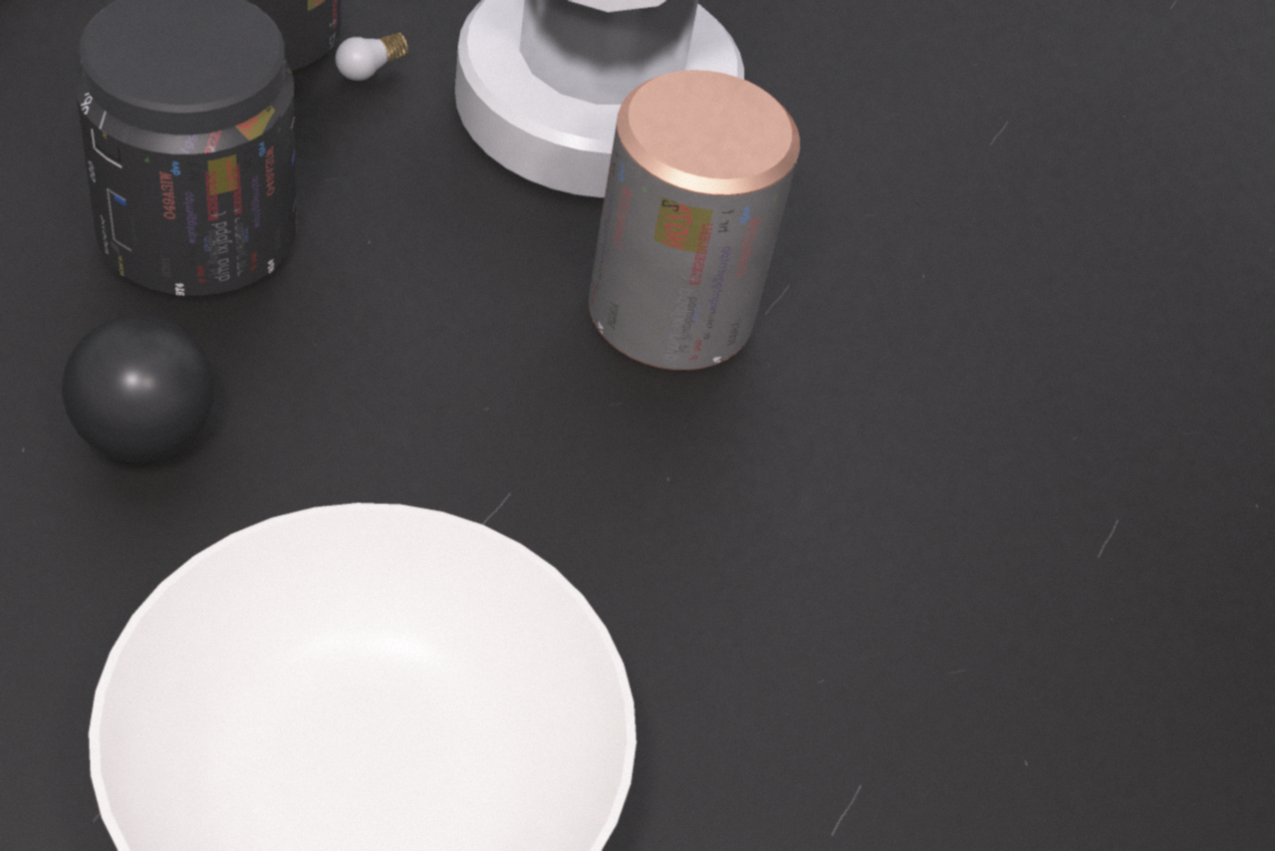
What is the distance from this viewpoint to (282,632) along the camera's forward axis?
64.0 cm

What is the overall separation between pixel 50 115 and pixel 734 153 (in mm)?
334

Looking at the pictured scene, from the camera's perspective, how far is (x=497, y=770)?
0.627 meters

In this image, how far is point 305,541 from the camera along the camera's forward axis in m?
0.640

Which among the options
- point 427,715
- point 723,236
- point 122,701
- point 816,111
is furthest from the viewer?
point 816,111

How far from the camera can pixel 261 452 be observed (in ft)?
2.328

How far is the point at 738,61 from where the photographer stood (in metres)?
0.858

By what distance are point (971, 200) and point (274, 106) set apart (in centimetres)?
34.5

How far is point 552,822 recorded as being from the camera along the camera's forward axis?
0.601 m

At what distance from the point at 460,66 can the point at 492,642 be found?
312mm

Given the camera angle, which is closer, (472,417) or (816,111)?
(472,417)

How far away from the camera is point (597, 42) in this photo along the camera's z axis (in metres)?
0.796

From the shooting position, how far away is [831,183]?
861 mm

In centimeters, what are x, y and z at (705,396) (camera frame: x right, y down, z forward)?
(2.9, -1.3, 76.1)

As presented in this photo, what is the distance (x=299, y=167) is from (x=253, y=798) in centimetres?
32.5

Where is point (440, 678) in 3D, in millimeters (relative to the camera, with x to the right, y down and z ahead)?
(-72, 92, 648)

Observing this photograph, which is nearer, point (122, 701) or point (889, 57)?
point (122, 701)
